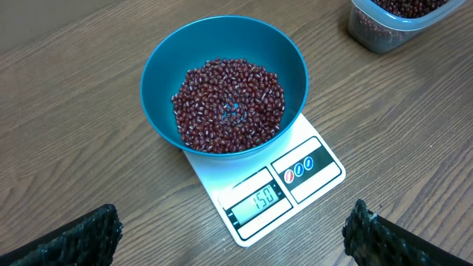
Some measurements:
[request] check: width of the display near 263,199 < 0.009 m? Write 1 for yes and 0 for no.
[reply] 0
[request] How long is the display near 263,199 in actual size, in meters? Reply in plain English.
[reply] In real life, the display near 263,199 is about 0.052 m long.
[request] Camera-to-bowl near 229,37 range, in meters? Reply in plain English.
[reply] The bowl near 229,37 has a depth from the camera of 0.290 m.
